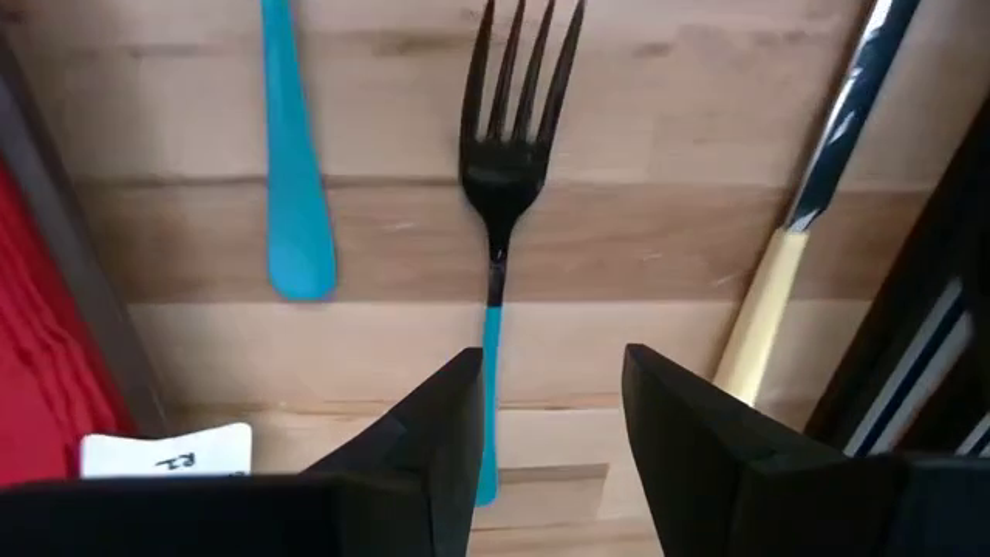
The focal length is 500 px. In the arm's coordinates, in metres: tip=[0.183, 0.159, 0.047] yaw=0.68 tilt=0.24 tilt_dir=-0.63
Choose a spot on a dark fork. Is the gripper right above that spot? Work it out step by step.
Dark fork: pixel (503, 161)
Where the gripper would land: (521, 227)
Error right in the image ≈ -0.007 m
Error up in the image ≈ 0.023 m
Image right, in the arm's axes = (cos(yaw), sin(yaw)) = (cos(0.68), sin(0.68)) = (0.778, 0.629)
Image up, in the arm's axes = (-sin(yaw), cos(yaw)) = (-0.629, 0.778)
Move = error right × image right + error up × image up = -0.007 × (0.778, 0.629) + 0.023 × (-0.629, 0.778) = (-0.020, 0.013) m
Goal = tip + move = (0.183, 0.159) + (-0.020, 0.013) = (0.163, 0.172) m
Length of the move = √((-0.020)² + 0.013²) = 0.024 m
Lined up (within 0.02 m)? 0.024 ≥ 0.02, so no
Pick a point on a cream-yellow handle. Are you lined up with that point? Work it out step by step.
Cream-yellow handle: pixel (740, 372)
Where the gripper would land: (521, 227)
Error right in the image ≈ 0.086 m
Error up in the image ≈ -0.061 m
Image right, in the arm's axes = (cos(yaw), sin(yaw)) = (cos(0.68), sin(0.68)) = (0.778, 0.629)
Image up, in the arm's axes = (-sin(yaw), cos(yaw)) = (-0.629, 0.778)
Move = error right × image right + error up × image up = 0.086 × (0.778, 0.629) + (-0.061) × (-0.629, 0.778) = (0.105, 0.007) m
Goal = tip + move = (0.183, 0.159) + (0.105, 0.007) = (0.288, 0.166) m
Length of the move = √(0.105² + 0.007²) = 0.105 m
Lined up (within 0.02 m)? 0.105 ≥ 0.02, so no
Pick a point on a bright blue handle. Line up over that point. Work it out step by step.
Bright blue handle: pixel (300, 239)
Where the gripper would land: (521, 227)
Error right in the image ≈ -0.067 m
Error up in the image ≈ 0.003 m
Image right, in the arm's axes = (cos(yaw), sin(yaw)) = (cos(0.68), sin(0.68)) = (0.778, 0.629)
Image up, in the arm's axes = (-sin(yaw), cos(yaw)) = (-0.629, 0.778)
Move = error right × image right + error up × image up = -0.067 × (0.778, 0.629) + 0.003 × (-0.629, 0.778) = (-0.054, -0.040) m
Goal = tip + move = (0.183, 0.159) + (-0.054, -0.040) = (0.129, 0.119) m
Length of the move = √((-0.054)² + (-0.040)²) = 0.067 m
Lined up before moving (within 0.02 m)? 0.067 ≥ 0.02, so no
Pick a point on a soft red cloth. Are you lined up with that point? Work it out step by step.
Soft red cloth: pixel (59, 401)
Where the gripper would land: (521, 227)
Error right in the image ≈ -0.150 m
Error up in the image ≈ -0.045 m
Image right, in the arm's axes = (cos(yaw), sin(yaw)) = (cos(0.68), sin(0.68)) = (0.778, 0.629)
Image up, in the arm's axes = (-sin(yaw), cos(yaw)) = (-0.629, 0.778)
Move = error right × image right + error up × image up = -0.150 × (0.778, 0.629) + (-0.045) × (-0.629, 0.778) = (-0.088, -0.129) m
Goal = tip + move = (0.183, 0.159) + (-0.088, -0.129) = (0.095, 0.030) m
Length of the move = √((-0.088)² + (-0.129)²) = 0.156 m
Lined up (within 0.02 m)? 0.156 ≥ 0.02, so no
